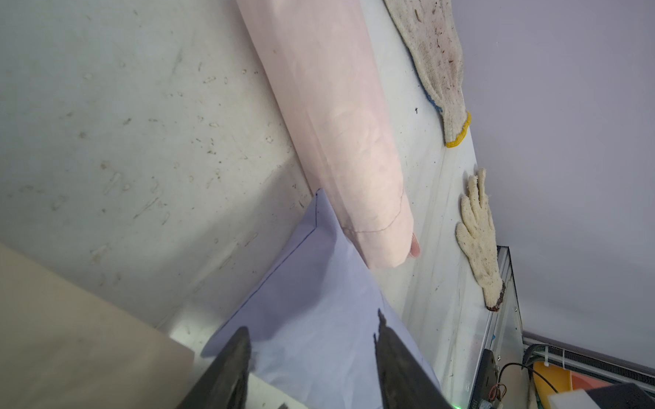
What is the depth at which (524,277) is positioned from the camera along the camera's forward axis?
0.56 m

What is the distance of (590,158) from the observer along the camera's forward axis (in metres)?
0.38

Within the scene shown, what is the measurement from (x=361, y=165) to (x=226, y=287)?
0.280 ft

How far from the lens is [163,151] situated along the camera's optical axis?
99 millimetres

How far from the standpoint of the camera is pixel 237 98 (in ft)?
0.40

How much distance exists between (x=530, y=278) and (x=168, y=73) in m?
0.71

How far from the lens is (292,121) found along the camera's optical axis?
125 mm

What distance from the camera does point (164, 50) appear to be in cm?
9.9

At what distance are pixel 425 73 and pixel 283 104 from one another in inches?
7.73

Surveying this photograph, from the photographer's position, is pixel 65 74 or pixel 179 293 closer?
pixel 65 74

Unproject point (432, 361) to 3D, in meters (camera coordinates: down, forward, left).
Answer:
(0.162, 0.279, -0.115)

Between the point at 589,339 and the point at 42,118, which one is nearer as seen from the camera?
the point at 42,118

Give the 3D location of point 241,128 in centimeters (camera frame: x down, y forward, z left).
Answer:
(-3.6, 12.2, 4.3)

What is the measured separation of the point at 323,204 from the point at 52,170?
4.00 inches

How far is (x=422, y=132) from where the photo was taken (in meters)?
0.27

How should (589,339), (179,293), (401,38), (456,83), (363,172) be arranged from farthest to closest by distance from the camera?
(589,339) → (456,83) → (401,38) → (363,172) → (179,293)

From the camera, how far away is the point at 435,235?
0.29 metres
